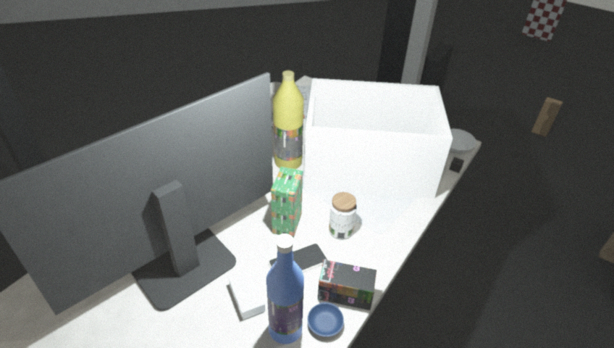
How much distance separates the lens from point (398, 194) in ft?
4.320

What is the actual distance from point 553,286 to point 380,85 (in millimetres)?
1395

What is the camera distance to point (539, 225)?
235.5 centimetres

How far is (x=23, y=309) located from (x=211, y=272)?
421 mm

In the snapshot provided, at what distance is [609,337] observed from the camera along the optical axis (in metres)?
1.894

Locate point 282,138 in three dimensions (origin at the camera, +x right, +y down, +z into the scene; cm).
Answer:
(-7.3, -10.4, 131.2)

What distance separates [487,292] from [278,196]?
137.8 centimetres

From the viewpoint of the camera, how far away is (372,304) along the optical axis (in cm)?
105.4

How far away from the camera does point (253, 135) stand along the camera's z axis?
103.6 cm

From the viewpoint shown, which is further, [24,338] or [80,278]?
[24,338]

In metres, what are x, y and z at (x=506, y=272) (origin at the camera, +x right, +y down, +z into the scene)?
(0.940, 0.462, 2.127)

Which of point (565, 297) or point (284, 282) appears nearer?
point (284, 282)

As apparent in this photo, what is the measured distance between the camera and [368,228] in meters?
1.225

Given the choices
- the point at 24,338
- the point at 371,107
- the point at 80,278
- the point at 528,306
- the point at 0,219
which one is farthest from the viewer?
the point at 528,306

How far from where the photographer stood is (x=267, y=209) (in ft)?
4.166

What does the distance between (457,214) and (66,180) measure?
2.038m

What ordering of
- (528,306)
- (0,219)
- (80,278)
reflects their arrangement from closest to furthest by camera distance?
(0,219)
(80,278)
(528,306)

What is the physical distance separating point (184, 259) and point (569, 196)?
2.284 metres

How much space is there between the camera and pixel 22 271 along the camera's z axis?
206.1 cm

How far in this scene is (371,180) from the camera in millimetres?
1289

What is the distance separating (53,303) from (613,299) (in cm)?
220.9

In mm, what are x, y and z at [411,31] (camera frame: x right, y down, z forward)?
(599, -815, 2587)
